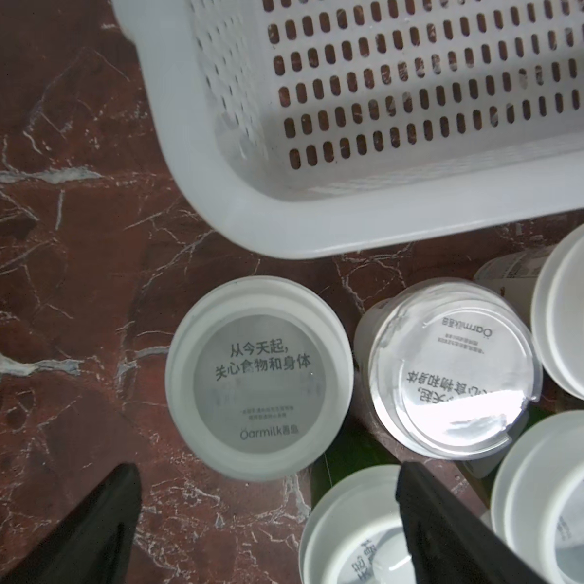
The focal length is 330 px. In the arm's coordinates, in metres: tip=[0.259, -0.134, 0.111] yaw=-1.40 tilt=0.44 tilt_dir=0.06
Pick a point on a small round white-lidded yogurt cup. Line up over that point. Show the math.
Small round white-lidded yogurt cup: pixel (260, 363)
Where the gripper would land: (263, 425)
Gap right in the picture ≈ -0.001 m
Gap up in the picture ≈ 0.024 m
Picture right, in the arm's axes = (cos(yaw), sin(yaw)) = (cos(-1.40), sin(-1.40)) = (0.170, -0.985)
Picture up, in the arm's axes = (-sin(yaw), cos(yaw)) = (0.985, 0.170)
Move = gap right × picture right + gap up × picture up = -0.001 × (0.170, -0.985) + 0.024 × (0.985, 0.170) = (0.023, 0.005) m
New position = tip + move = (0.259, -0.134) + (0.023, 0.005) = (0.282, -0.129) m
Length of the move = √(0.023² + 0.005²) = 0.024 m
Already lined up (within 0.02 m)? 0.024 ≥ 0.02, so no
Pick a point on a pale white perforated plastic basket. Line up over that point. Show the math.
Pale white perforated plastic basket: pixel (354, 124)
Where the gripper would land: (263, 425)
Gap right in the picture ≈ 0.054 m
Gap up in the picture ≈ 0.135 m
Picture right, in the arm's axes = (cos(yaw), sin(yaw)) = (cos(-1.40), sin(-1.40)) = (0.170, -0.985)
Picture up, in the arm's axes = (-sin(yaw), cos(yaw)) = (0.985, 0.170)
Move = gap right × picture right + gap up × picture up = 0.054 × (0.170, -0.985) + 0.135 × (0.985, 0.170) = (0.142, -0.030) m
New position = tip + move = (0.259, -0.134) + (0.142, -0.030) = (0.401, -0.164) m
Length of the move = √(0.142² + (-0.030)²) = 0.145 m
Already lined up (within 0.02 m)? 0.145 ≥ 0.02, so no
